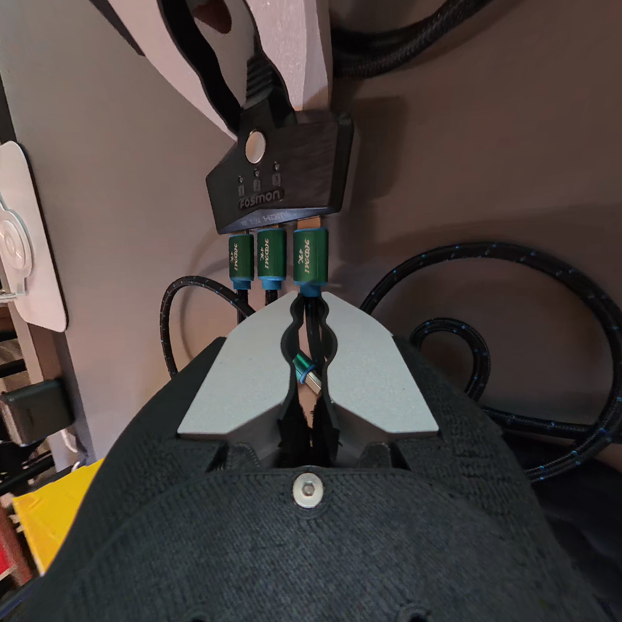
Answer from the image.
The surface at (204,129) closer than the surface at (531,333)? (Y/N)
N.

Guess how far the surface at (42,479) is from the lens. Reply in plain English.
From the lens, the surface at (42,479) is about 1934 mm away.

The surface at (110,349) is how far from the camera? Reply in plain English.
From the lens, the surface at (110,349) is about 305 mm away.

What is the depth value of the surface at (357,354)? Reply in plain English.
By my estimate, the surface at (357,354) is 86 mm from the camera.

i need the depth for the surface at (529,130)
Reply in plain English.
The surface at (529,130) has a depth from the camera of 104 mm.

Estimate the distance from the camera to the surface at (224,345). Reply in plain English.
The surface at (224,345) lies at roughly 91 mm from the camera.

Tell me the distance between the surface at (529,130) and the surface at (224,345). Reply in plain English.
Taking depth into account, the surface at (529,130) and the surface at (224,345) are 144 mm apart.

